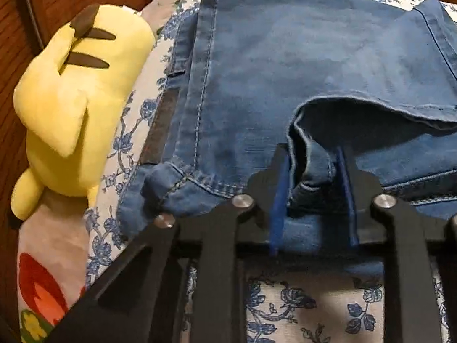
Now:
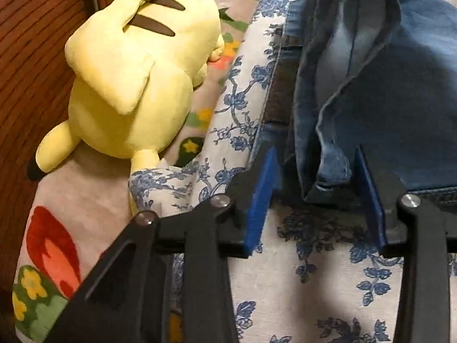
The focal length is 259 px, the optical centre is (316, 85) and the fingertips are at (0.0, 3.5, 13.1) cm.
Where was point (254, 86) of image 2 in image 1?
[140, 125]
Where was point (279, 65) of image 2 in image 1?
[163, 96]
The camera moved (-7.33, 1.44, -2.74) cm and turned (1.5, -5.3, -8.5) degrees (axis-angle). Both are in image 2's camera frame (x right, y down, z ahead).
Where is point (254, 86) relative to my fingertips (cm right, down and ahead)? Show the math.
Same point in image 1: (140, 125)
Lens distortion: too large to triangulate
Depth by eye ≈ 20.4 cm
Right of the camera = (x - centre x) · depth / focal length = (254 - 316) · 20.4 / 259 = -4.9 cm
Down from the camera = (y - centre y) · depth / focal length = (86 - 85) · 20.4 / 259 = 0.1 cm
Offset = (right, down, depth) - fingertips = (-4.9, 0.1, 20.4) - (0.0, 3.5, 13.1) = (-4.9, -3.4, 7.3) cm
If I closed now, would that point be between the fingertips? no
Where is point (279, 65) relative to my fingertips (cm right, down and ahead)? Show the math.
Same point in image 1: (163, 96)
Lens distortion: too large to triangulate
Depth by eye ≈ 21.8 cm
Right of the camera = (x - centre x) · depth / focal length = (279 - 316) · 21.8 / 259 = -3.1 cm
Down from the camera = (y - centre y) · depth / focal length = (65 - 85) · 21.8 / 259 = -1.7 cm
Offset = (right, down, depth) - fingertips = (-3.1, -1.7, 21.8) - (0.0, 3.5, 13.1) = (-3.1, -5.2, 8.7) cm
If I closed now, would that point be between the fingertips? no
